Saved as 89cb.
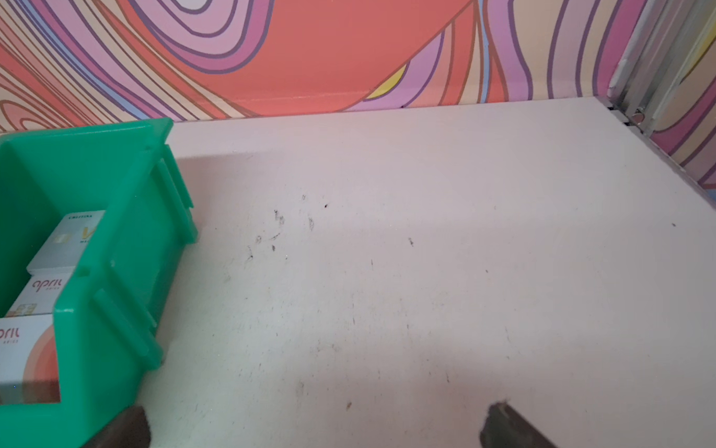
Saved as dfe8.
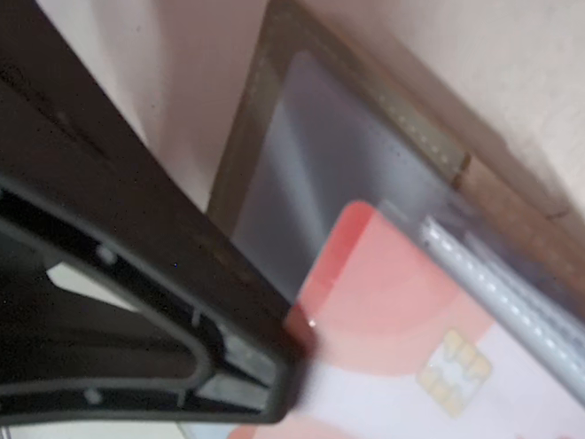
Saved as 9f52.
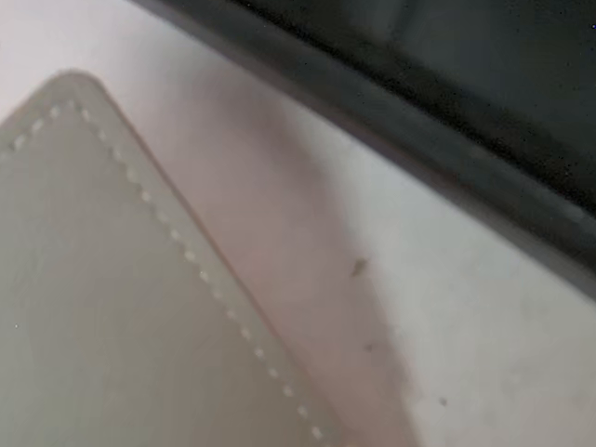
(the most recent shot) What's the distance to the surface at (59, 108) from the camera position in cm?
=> 7.3
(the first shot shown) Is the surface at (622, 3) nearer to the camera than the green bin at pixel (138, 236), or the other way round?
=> green bin at pixel (138, 236)
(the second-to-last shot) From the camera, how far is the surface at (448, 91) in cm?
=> 10.0
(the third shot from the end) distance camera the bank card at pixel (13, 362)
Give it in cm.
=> 16.6
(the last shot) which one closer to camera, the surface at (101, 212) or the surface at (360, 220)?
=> surface at (101, 212)
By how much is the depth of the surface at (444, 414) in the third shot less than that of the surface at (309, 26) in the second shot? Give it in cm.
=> 3.4
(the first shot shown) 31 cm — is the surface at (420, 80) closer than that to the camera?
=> no
